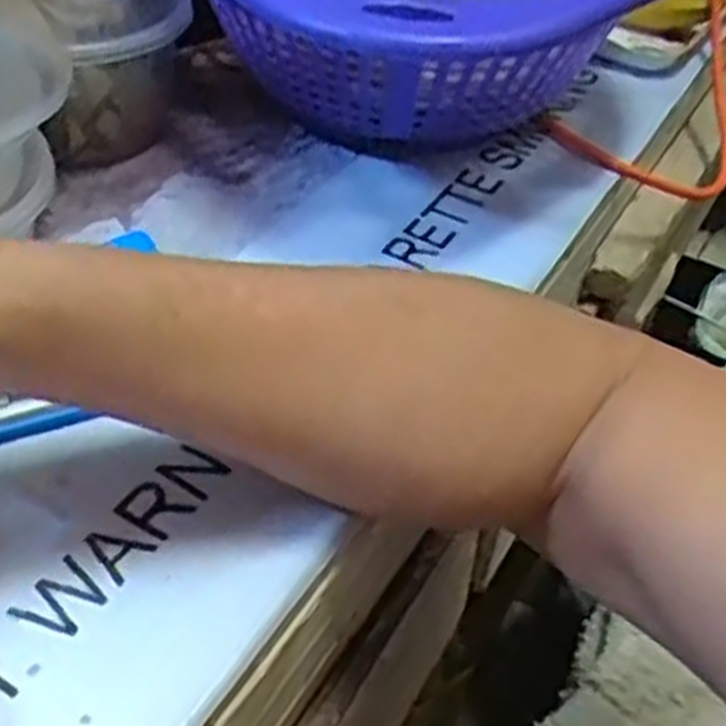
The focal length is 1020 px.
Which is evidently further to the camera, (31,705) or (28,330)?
(31,705)

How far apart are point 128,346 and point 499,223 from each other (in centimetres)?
25.0

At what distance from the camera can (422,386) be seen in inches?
11.51

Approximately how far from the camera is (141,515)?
0.315 metres

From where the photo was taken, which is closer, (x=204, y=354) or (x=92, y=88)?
(x=204, y=354)

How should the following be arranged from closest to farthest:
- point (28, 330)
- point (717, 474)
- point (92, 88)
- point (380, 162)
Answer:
point (28, 330), point (717, 474), point (92, 88), point (380, 162)

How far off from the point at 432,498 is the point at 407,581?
11.3 cm

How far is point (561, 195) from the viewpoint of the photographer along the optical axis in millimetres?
484

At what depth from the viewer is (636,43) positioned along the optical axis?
620 millimetres

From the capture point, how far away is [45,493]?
1.033 ft

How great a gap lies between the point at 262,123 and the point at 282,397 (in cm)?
28.4

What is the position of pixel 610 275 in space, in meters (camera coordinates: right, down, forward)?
(0.124, -0.044, 0.519)

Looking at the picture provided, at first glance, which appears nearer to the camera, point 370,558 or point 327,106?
point 370,558

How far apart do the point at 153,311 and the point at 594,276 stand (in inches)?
12.60

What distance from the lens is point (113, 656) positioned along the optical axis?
0.279 meters

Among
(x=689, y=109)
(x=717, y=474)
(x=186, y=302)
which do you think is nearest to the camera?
(x=186, y=302)

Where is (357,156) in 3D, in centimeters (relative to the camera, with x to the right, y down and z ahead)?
(-0.3, -10.1, 49.1)

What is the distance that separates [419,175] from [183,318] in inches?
9.75

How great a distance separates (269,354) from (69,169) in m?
0.227

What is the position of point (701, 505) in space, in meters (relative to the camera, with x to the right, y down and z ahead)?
(0.091, 0.038, 0.285)

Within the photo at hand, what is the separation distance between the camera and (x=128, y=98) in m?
0.444

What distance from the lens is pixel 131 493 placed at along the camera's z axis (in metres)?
0.320

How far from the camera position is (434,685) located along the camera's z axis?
99.9 centimetres
